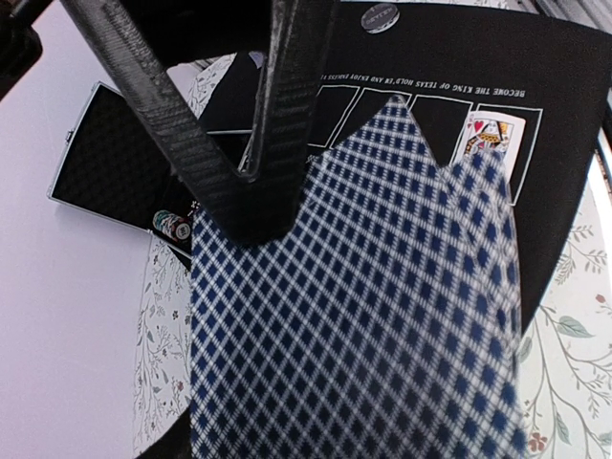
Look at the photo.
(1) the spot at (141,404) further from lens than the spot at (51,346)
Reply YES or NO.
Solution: YES
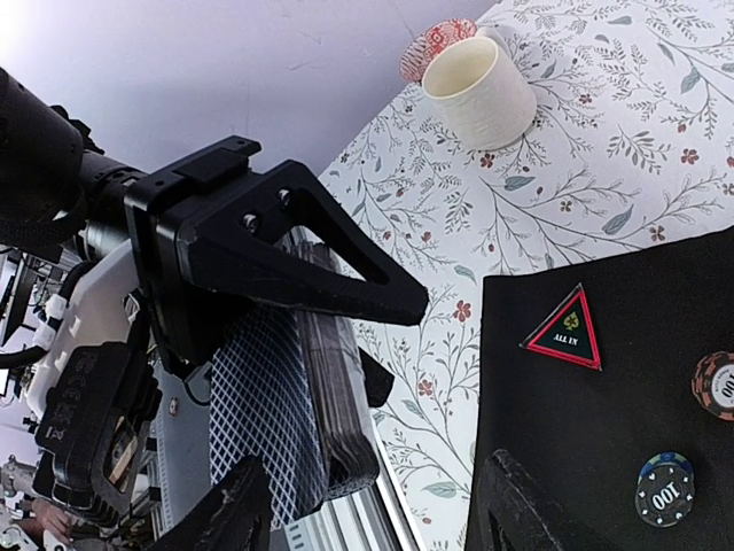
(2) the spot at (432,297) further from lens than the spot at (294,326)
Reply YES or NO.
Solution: YES
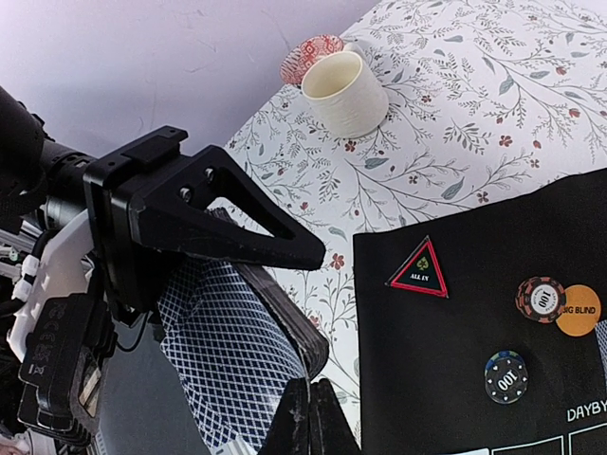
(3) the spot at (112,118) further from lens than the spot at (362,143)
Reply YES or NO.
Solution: YES
